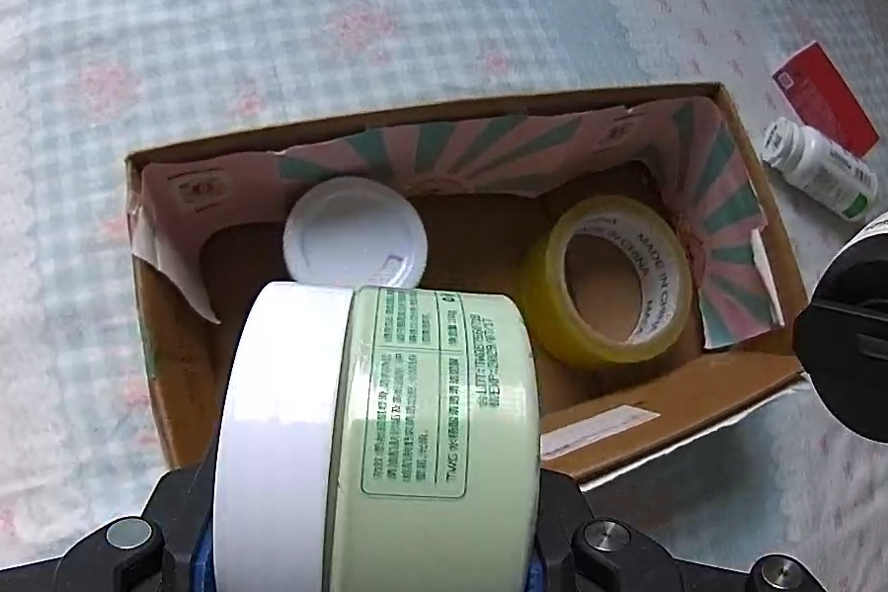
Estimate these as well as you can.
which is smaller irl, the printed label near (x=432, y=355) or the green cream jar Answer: printed label
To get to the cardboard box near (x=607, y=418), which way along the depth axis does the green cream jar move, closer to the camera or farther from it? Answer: farther
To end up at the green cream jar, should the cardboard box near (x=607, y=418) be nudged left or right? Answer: left
